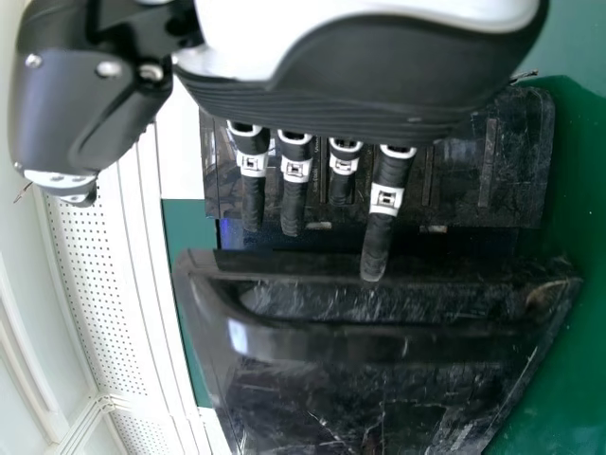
Report the depth value at pixel [500, 179].
A. 13.4 centimeters B. 22.4 centimeters C. 8.1 centimeters D. 4.8 centimeters

B. 22.4 centimeters

What is the depth value of pixel [480, 207]?
A. 23.1 centimeters B. 102.6 centimeters C. 48.7 centimeters D. 216.4 centimeters

A. 23.1 centimeters

camera to pixel [221, 219] longer than camera to pixel [104, 209]?
A. No B. Yes

A. No

Work out whether pixel [177, 201] or pixel [444, 164] is the more distant one.
A. pixel [177, 201] B. pixel [444, 164]

A. pixel [177, 201]

Find the distance between pixel [591, 203] and the camera.
A. 17.9 centimeters B. 39.9 centimeters C. 26.7 centimeters D. 12.0 centimeters

A. 17.9 centimeters

